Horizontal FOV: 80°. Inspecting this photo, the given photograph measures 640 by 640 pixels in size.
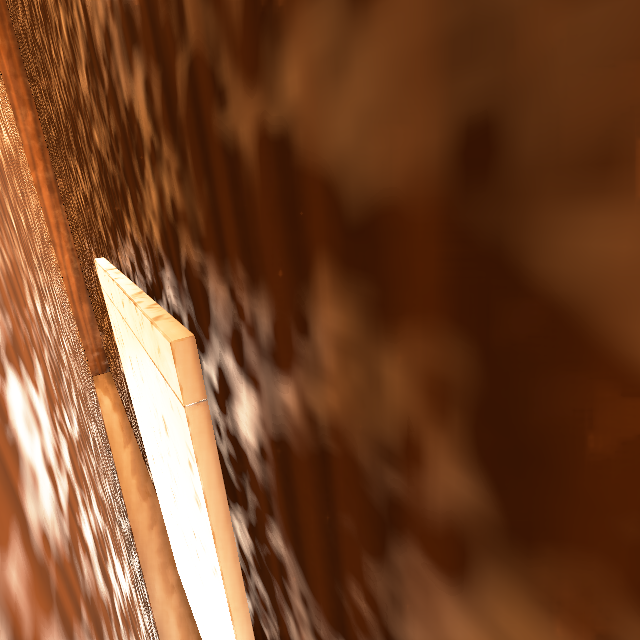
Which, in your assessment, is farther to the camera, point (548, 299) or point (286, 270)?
point (286, 270)

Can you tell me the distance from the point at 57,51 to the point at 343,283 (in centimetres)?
79.4

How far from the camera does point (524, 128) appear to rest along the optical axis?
2.70 inches

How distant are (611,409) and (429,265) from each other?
0.152 ft

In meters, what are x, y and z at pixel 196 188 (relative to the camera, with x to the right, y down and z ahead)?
(-0.072, -0.077, 0.224)

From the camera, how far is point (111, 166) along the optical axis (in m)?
0.460

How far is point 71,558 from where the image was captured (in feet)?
0.688

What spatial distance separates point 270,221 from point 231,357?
0.117 meters

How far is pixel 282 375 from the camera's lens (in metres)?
0.186

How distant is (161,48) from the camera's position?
21.5cm

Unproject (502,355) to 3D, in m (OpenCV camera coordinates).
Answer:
(0.040, 0.008, 0.083)

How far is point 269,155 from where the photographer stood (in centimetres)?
14.5

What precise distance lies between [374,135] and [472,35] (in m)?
0.031

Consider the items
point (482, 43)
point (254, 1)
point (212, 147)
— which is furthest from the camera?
point (212, 147)

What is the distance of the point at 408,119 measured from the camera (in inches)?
3.49

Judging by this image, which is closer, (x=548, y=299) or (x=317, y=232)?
(x=548, y=299)

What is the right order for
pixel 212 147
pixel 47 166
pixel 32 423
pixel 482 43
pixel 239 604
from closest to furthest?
pixel 482 43, pixel 212 147, pixel 32 423, pixel 239 604, pixel 47 166

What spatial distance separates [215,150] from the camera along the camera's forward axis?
187 mm

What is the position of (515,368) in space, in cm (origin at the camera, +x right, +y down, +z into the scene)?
(4.2, 1.0, 8.2)

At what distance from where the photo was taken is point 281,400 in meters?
0.195

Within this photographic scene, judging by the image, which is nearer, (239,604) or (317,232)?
(317,232)

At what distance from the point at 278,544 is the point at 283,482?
0.236 feet

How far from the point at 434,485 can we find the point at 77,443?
429 mm
